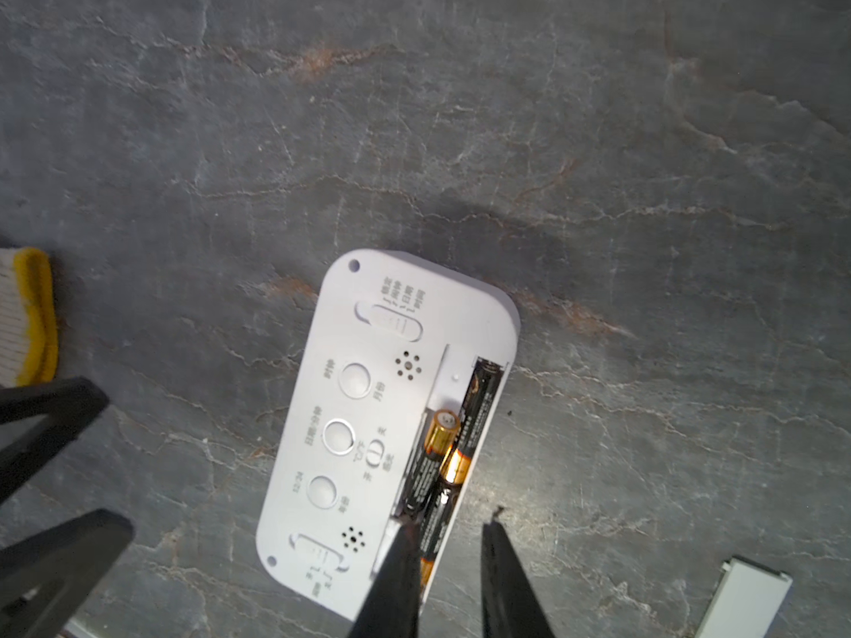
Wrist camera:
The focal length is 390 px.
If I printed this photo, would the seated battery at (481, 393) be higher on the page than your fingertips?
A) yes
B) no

A

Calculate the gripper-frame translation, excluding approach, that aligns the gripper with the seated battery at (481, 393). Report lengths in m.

0.012 m to the right and 0.007 m up.

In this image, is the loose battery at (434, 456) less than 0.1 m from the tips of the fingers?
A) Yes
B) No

A

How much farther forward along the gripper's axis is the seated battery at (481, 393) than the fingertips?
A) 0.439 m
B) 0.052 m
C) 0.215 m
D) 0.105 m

B

